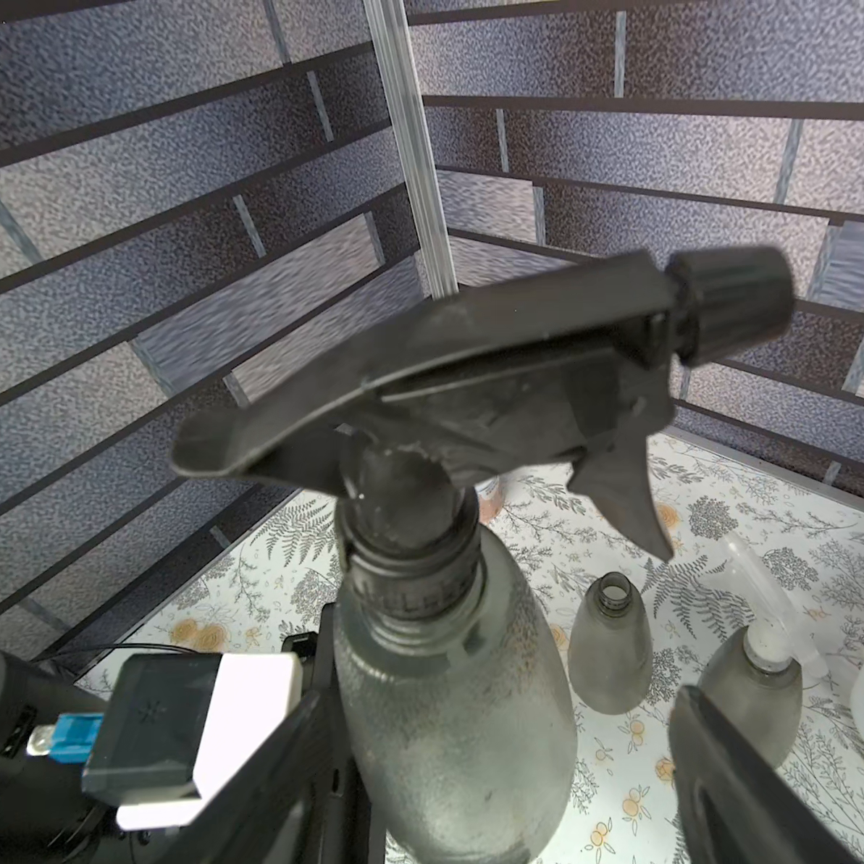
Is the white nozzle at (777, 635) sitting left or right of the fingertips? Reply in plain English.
To line up with the white nozzle at (777, 635), the gripper must shift right.
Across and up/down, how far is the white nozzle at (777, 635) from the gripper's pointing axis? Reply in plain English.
The in-plane displacement from the gripper axis to the white nozzle at (777, 635) amounts to 18.8 cm right and 17.1 cm down.
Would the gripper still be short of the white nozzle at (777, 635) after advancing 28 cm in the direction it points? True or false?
False
